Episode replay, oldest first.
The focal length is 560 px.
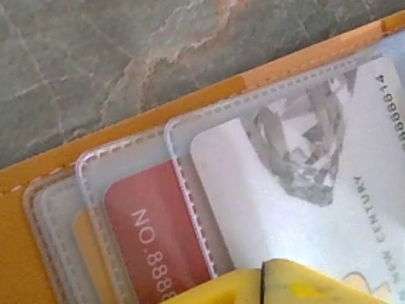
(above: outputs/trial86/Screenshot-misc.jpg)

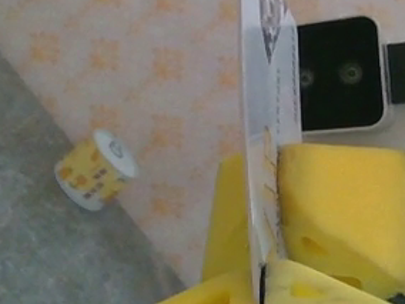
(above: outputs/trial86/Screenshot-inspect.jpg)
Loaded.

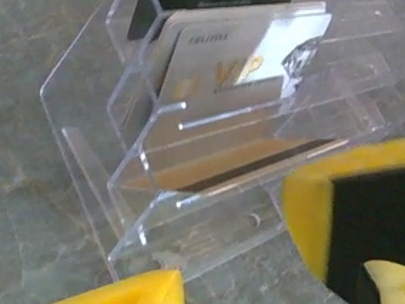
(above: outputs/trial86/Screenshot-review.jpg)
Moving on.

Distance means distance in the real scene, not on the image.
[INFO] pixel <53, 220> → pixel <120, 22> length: 0.087 m
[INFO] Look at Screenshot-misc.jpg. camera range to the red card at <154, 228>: 0.095 m
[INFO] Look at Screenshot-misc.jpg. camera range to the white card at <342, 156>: 0.112 m
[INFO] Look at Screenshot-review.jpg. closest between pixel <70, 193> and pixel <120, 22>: Pixel <120, 22>
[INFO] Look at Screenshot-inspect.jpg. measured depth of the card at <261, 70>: 0.109 m
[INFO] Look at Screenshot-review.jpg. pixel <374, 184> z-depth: 0.162 m
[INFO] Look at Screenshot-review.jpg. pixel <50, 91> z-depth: 0.261 m
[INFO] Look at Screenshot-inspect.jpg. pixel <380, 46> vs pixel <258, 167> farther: Pixel <380, 46>
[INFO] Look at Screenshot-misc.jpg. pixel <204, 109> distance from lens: 0.102 m
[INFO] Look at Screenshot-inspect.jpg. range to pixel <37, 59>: 0.828 m
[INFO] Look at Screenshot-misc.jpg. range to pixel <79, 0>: 0.097 m
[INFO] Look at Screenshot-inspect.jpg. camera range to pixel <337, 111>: 0.201 m
